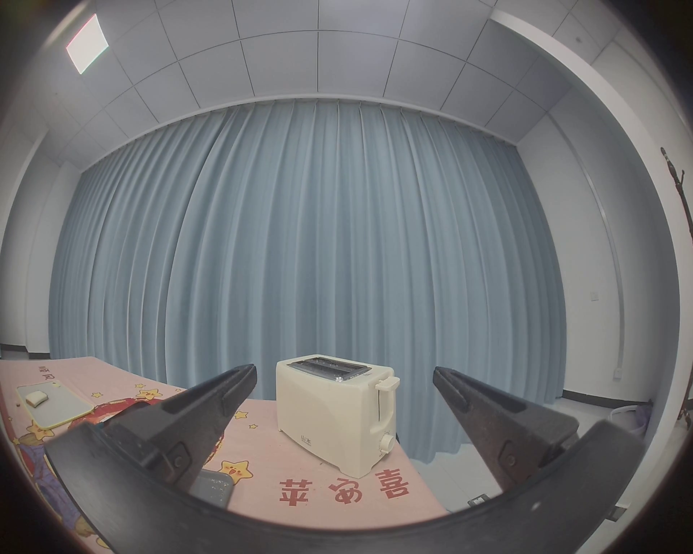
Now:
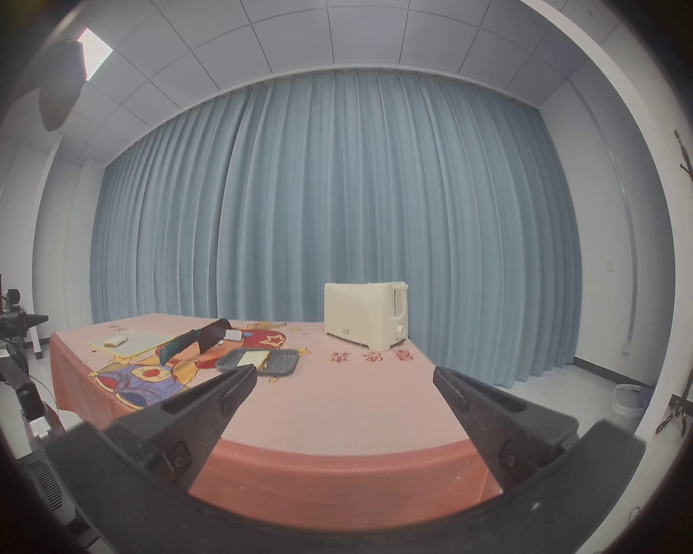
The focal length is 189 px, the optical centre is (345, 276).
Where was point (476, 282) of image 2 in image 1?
[463, 330]
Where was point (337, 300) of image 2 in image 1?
[295, 398]
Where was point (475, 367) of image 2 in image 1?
hidden
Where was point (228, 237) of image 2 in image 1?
[182, 273]
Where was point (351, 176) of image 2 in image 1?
[325, 212]
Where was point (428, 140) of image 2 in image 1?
[409, 176]
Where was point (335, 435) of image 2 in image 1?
out of view
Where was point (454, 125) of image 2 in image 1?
[436, 162]
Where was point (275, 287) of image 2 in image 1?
[231, 337]
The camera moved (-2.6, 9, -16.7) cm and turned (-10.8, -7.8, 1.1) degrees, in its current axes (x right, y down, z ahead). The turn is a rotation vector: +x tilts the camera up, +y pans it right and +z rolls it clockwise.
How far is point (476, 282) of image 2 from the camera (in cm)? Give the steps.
In image 1: (463, 330)
Lens distortion: too large to triangulate
Depth ≈ 113.1 cm
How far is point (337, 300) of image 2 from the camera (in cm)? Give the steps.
In image 1: (295, 398)
Lens distortion: too large to triangulate
Depth ≈ 51.9 cm
